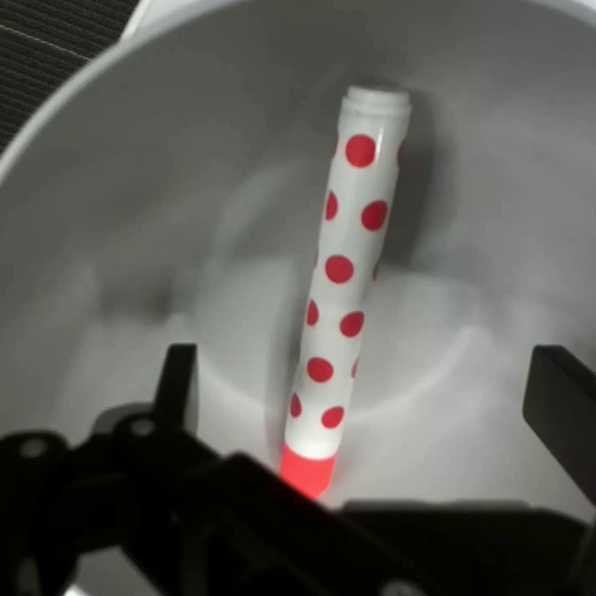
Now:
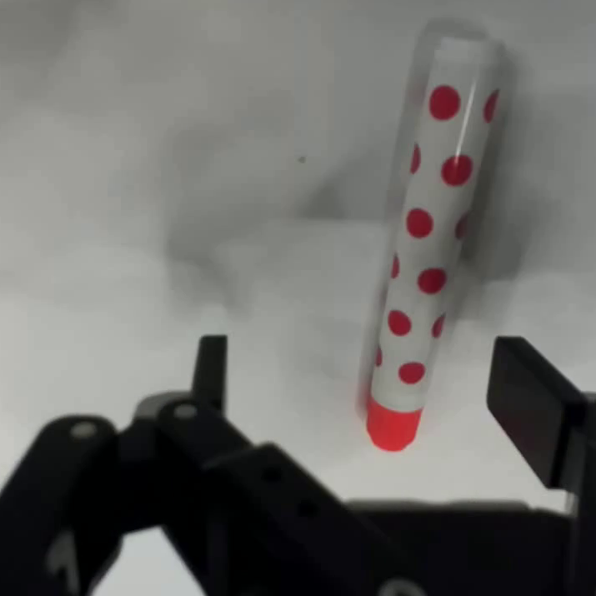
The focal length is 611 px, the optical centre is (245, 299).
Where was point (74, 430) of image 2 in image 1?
on the gripper
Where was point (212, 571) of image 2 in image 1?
on the gripper
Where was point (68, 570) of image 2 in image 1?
on the gripper
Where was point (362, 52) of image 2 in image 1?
out of view
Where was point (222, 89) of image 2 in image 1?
out of view
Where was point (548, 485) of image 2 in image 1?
on the gripper
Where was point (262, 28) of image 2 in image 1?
out of view
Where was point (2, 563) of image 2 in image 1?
on the gripper
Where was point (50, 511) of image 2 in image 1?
on the gripper
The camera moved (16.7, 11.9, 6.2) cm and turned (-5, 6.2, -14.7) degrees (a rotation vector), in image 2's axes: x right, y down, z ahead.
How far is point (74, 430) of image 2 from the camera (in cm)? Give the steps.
Match in image 1: it moves with the camera, so can't triangulate
Depth ≈ 11.1 cm
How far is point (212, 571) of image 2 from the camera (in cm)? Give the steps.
Match in image 1: it moves with the camera, so can't triangulate
Depth ≈ 10.4 cm
